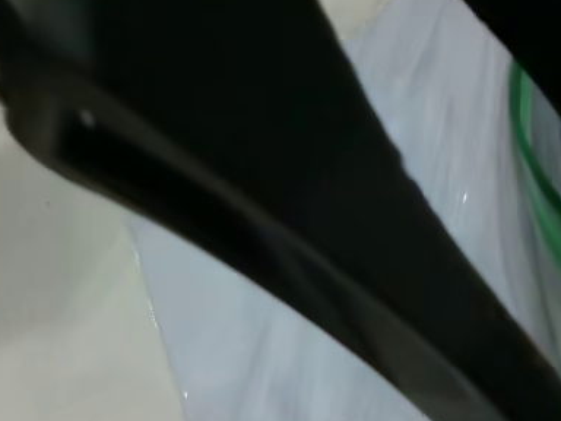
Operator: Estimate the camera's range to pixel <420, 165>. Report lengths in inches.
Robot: 13.0
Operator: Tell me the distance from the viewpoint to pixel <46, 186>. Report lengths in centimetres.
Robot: 44.1
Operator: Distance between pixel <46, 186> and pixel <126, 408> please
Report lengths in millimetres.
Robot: 135
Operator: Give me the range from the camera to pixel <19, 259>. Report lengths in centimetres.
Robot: 43.2
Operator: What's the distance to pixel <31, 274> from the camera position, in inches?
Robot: 16.7
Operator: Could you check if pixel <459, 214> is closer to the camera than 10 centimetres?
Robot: No.
